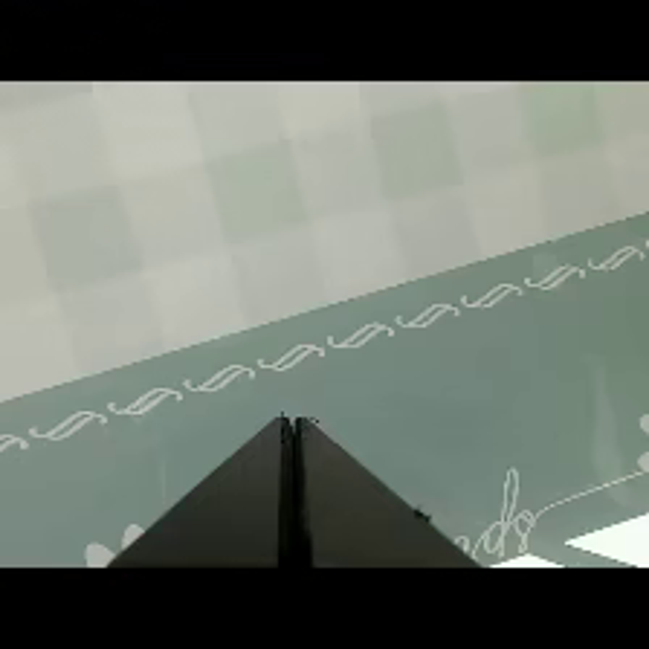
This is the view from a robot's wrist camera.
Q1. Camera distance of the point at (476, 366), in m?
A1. 0.346 m.

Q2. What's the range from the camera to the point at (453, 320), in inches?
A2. 13.4 in.

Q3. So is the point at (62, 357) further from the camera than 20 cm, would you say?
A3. Yes.

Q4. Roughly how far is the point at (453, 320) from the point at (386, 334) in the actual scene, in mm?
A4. 35 mm.

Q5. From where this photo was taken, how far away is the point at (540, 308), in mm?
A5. 350 mm.

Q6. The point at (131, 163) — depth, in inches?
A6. 12.0 in.

